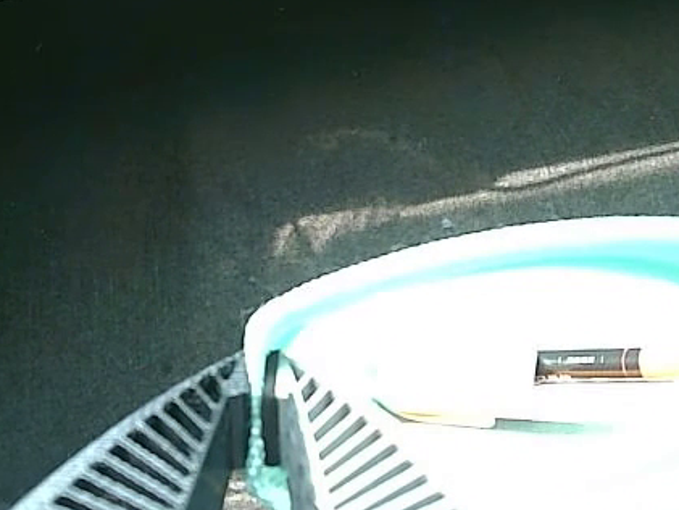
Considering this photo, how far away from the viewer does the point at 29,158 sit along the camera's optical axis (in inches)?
13.29

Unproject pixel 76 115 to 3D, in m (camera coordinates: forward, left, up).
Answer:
(0.339, 0.122, 0.065)

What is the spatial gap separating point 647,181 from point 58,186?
253mm

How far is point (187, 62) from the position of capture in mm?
335

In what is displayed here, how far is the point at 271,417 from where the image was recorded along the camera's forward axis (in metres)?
0.131

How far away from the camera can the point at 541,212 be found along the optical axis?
11.65 inches

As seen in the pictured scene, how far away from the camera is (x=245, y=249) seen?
312mm

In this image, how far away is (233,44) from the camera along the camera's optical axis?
1.093 ft

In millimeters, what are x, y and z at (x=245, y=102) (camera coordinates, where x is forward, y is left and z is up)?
(326, 42, 68)

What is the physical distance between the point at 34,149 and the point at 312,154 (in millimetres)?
132

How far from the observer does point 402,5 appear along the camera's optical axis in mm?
324

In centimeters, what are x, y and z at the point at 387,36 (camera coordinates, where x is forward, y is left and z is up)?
(32.2, -2.1, 9.6)

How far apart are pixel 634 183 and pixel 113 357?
0.744 ft

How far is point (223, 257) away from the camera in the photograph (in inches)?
12.30

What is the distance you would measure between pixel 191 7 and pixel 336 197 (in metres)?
0.117

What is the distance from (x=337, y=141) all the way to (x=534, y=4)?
102 millimetres

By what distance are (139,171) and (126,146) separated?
0.014m

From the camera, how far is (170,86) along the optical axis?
33.4 centimetres
